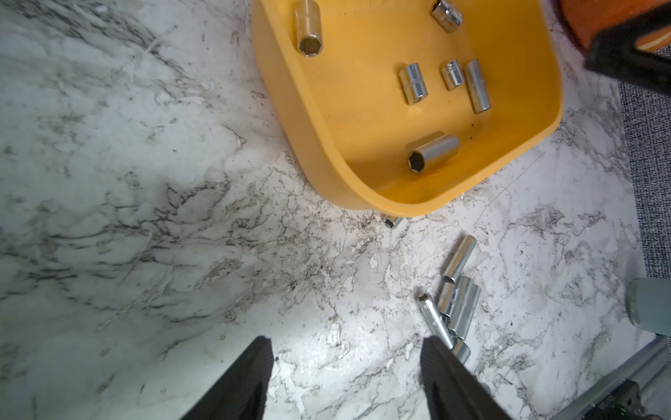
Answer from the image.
Q1. If this photo were printed as a transparency, would the slim socket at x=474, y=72 appear on the right or left when viewed face-up?
A1. Right.

Q2. If this image is rotated 90 degrees counterclockwise, would the slim socket end up below or above the gripper?
A2. Above.

